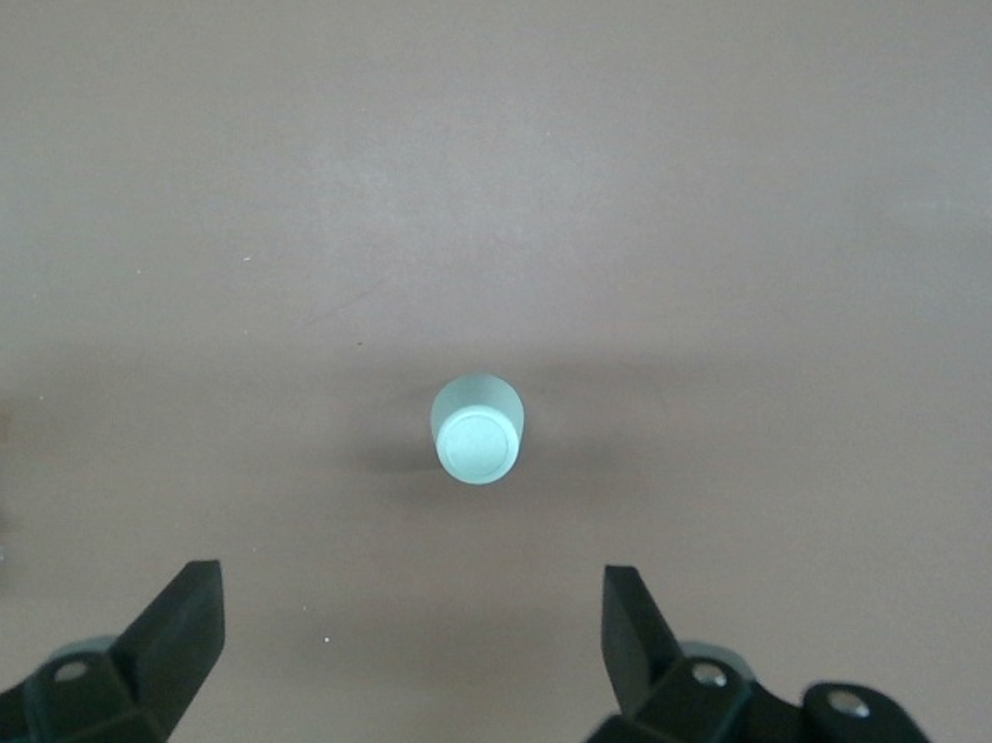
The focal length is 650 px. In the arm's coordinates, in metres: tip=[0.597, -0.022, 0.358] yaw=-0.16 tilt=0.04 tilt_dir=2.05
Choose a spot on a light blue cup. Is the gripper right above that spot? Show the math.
Light blue cup: at (479, 413)
Going straight down, the gripper lands at: (455, 386)
Gap right in the image ~ 0.018 m
Gap up in the image ~ -0.009 m
Image right, in the arm's axes = (cos(yaw), sin(yaw)) = (cos(-0.16), sin(-0.16)) = (0.987, -0.159)
Image up, in the arm's axes = (-sin(yaw), cos(yaw)) = (0.159, 0.987)
Move = gap right * image right + gap up * image up = 0.018 * (0.987, -0.159) + (-0.009) * (0.159, 0.987) = (0.016, -0.012) m
Goal = tip + move = (0.597, -0.022) + (0.016, -0.012) = (0.613, -0.034) m
Length of the move = sqrt(0.016**2 + (-0.012)**2) = 0.02000 m
Lined up (within 0.02 m)? 0.02000 >= 0.02, so no
